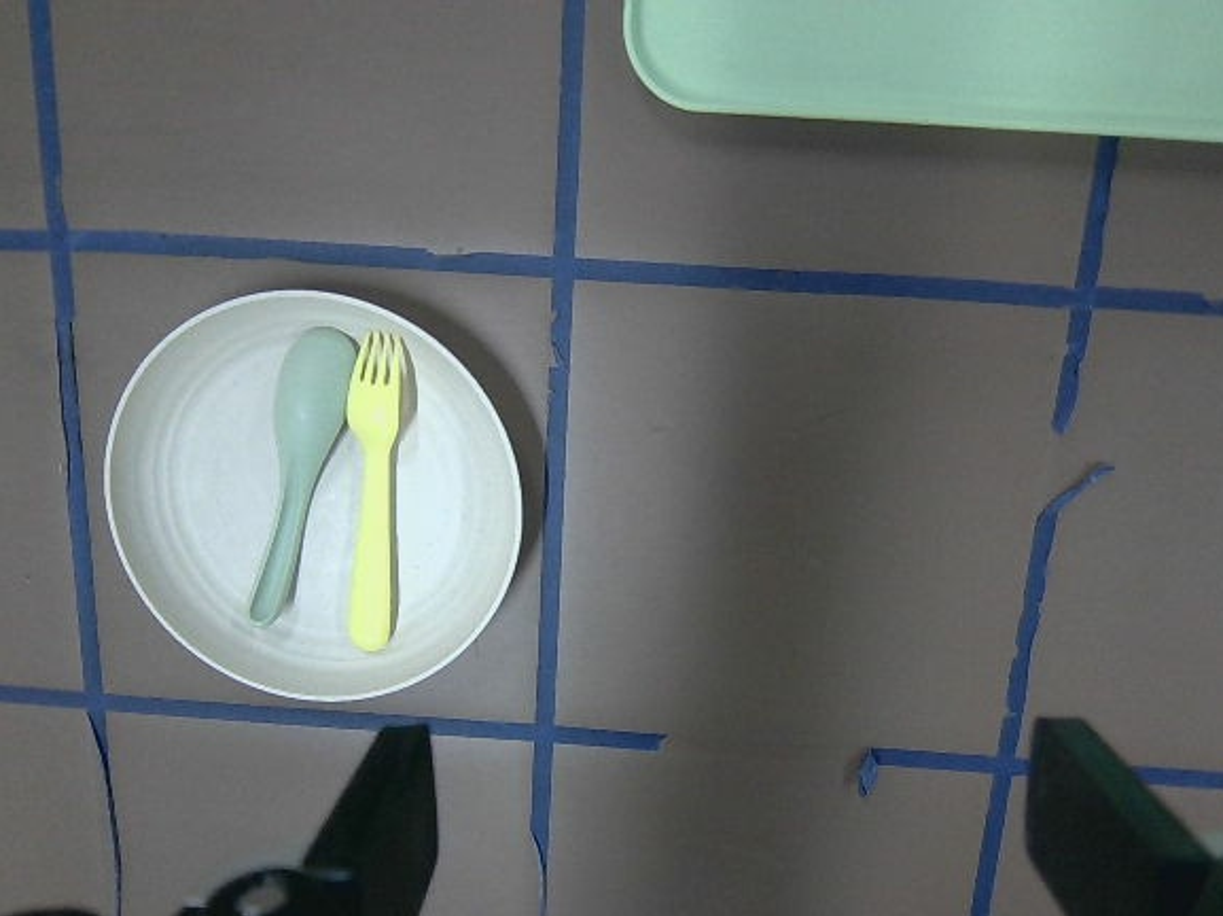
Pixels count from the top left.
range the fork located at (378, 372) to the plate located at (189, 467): 4.5 inches
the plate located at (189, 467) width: 7.9 inches
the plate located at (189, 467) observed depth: 19.1 inches
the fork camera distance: 17.9 inches
